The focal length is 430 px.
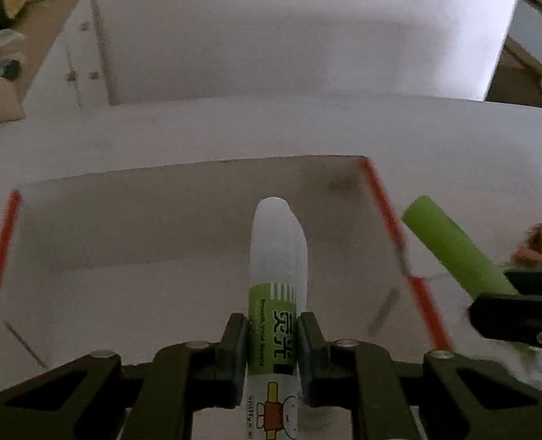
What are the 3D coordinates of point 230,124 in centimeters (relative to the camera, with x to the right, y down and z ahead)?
(-5.0, -11.6, 52.1)

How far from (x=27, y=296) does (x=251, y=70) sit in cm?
105.1

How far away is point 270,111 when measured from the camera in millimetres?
543

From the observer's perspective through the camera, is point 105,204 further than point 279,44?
No

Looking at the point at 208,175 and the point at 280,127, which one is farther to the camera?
the point at 280,127

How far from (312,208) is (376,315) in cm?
10.3

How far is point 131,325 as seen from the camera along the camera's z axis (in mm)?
336

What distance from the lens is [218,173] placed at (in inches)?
12.64

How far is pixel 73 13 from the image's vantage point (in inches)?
30.12

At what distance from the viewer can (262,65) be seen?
1.199 meters

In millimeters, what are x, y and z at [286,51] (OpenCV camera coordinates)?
(45, -482, 1177)

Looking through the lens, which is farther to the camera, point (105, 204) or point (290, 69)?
point (290, 69)

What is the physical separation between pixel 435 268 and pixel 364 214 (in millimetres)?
114

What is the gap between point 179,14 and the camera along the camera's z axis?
1.038m

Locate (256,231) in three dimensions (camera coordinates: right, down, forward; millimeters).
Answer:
(-6, 5, 176)

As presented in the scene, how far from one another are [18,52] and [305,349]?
0.689 metres

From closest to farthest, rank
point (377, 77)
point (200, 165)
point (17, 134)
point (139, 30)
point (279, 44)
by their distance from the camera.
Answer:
point (200, 165) → point (17, 134) → point (139, 30) → point (279, 44) → point (377, 77)

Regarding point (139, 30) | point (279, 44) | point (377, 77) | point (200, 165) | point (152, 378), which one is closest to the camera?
point (152, 378)

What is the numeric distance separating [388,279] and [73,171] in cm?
35.9

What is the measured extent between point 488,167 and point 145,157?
1.379 feet

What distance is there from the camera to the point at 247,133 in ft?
1.679

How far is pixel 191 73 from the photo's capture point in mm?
1177

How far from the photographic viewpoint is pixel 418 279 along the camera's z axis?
0.261 m
